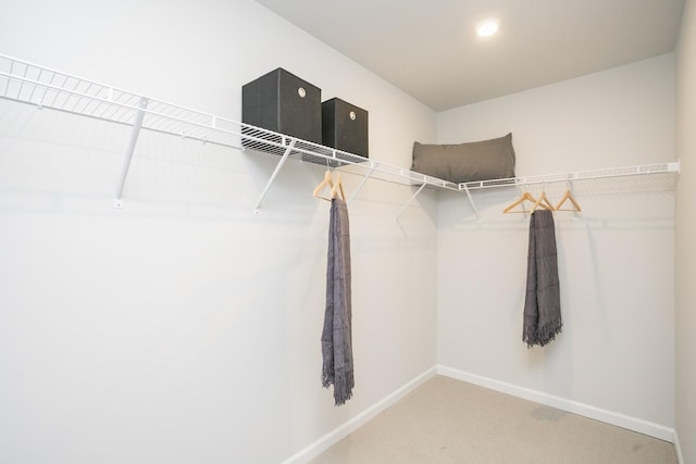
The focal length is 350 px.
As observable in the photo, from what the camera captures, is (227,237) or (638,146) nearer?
(227,237)

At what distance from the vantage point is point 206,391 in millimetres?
1502

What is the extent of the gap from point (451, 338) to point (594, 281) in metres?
1.17

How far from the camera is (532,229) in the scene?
2.37 metres

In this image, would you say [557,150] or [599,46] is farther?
[557,150]

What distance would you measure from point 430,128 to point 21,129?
2685 millimetres

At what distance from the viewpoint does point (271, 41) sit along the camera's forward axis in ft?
5.82

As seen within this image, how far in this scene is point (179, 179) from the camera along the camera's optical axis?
1.42 m

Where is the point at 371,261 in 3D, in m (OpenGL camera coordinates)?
(0.16, -0.20, -2.39)

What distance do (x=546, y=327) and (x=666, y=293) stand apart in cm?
71

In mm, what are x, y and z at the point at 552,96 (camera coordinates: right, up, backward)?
(1504, 997, -2559)

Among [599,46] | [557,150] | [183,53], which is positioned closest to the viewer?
[183,53]

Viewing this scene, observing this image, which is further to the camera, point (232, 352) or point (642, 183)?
point (642, 183)

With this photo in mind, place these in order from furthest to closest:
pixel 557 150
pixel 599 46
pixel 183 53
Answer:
pixel 557 150
pixel 599 46
pixel 183 53

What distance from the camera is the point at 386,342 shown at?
2.51 metres

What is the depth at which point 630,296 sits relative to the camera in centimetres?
225

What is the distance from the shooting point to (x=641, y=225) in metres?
2.21

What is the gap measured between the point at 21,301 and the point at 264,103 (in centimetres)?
108

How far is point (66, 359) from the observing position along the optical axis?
115 cm

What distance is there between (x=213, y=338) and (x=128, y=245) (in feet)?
1.75

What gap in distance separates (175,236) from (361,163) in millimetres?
1088

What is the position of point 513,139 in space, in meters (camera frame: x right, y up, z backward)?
(1.30, 0.73, -2.74)

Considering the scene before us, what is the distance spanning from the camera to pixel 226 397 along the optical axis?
1.57 metres
